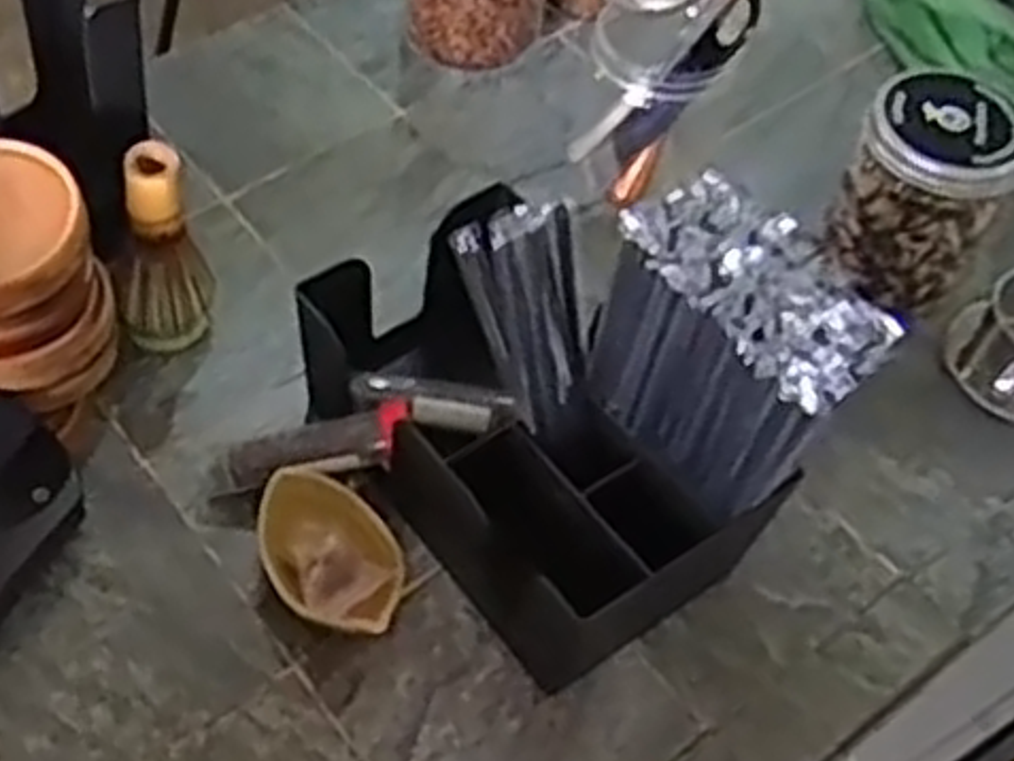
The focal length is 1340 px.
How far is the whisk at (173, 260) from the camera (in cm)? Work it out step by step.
Endpoints: (160, 138), (160, 354)
Actual size: about 12.3 cm
Size in the image = 354 - 138 = 216 px
Distance = focal length * actual size / size in the image = 1340 * 12.3 / 216 = 76.3 cm
